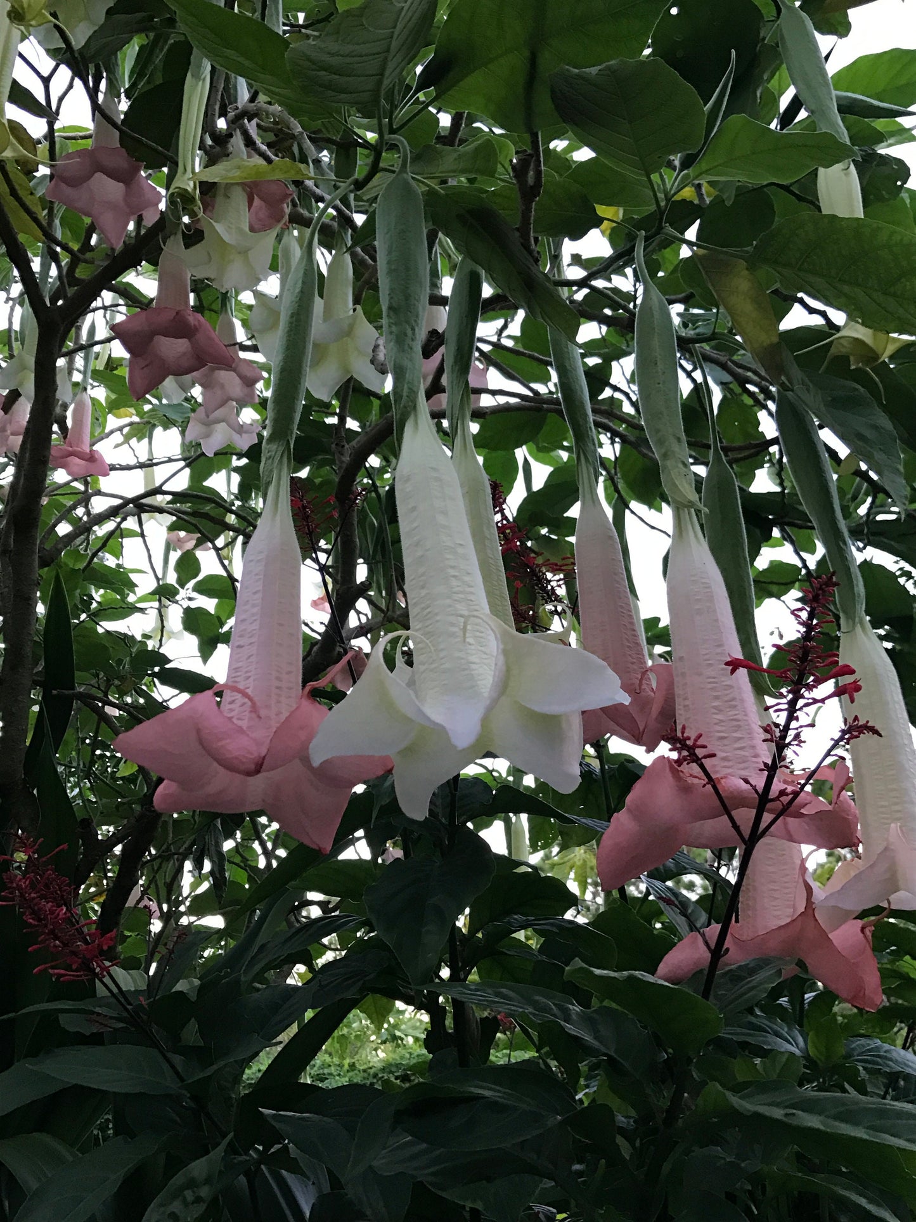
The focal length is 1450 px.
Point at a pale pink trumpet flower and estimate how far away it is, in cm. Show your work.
Location: (254, 709)
Edge pixels: (243, 812), (280, 470)
Apparent size = √((280 - 243)² + (812 - 470)²) = 344 px
Physical size ≈ 17.9 cm
Distance from the camera = focal length × physical size / apparent size = 1450 × 17.9 / 344 = 75.5 cm
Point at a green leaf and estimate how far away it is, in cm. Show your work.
Location: (570, 1018)
Edge pixels: (436, 987), (656, 1053)
Apparent size = √((656 - 436)² + (1053 - 987)²) = 230 px
Physical size ≈ 14.6 cm
Distance from the camera = focal length × physical size / apparent size = 1450 × 14.6 / 230 = 92.0 cm
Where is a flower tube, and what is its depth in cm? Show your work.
Location: (462, 660)
Edge pixels: (418, 403), (480, 752)
Apparent size = √((480 - 418)² + (752 - 403)²) = 354 px
Physical size ≈ 17.7 cm
Distance from the camera = focal length × physical size / apparent size = 1450 × 17.7 / 354 = 72.5 cm
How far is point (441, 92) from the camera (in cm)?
90.6
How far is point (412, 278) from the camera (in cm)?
81.2
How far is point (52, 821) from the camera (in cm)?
120.9
